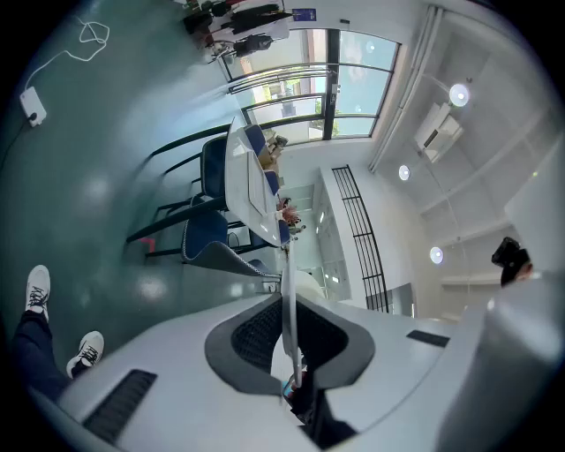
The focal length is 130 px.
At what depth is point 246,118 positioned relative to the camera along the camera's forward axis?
325.3 cm

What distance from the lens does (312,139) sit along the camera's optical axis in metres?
4.185

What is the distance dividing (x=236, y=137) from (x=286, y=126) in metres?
4.110

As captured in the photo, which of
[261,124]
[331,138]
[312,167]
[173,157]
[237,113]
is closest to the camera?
[173,157]

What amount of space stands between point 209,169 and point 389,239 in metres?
5.284

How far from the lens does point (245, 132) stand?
76.4cm

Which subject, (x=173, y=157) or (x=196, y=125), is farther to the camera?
(x=196, y=125)

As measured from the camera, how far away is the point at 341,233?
14.242ft

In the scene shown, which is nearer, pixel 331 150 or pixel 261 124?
pixel 261 124

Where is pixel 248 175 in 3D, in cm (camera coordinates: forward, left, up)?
(70.9, 20.3, 28.8)

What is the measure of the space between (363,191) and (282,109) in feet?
13.070

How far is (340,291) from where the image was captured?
463.9cm

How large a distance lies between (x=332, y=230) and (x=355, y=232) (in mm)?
909

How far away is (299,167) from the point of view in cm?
498.8

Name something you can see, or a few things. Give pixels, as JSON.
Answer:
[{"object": "plate", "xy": [285, 274]}]

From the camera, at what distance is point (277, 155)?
3898 millimetres

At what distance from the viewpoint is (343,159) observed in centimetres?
469.8

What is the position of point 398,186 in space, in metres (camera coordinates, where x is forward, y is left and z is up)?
(4.306, -4.601, 1.608)
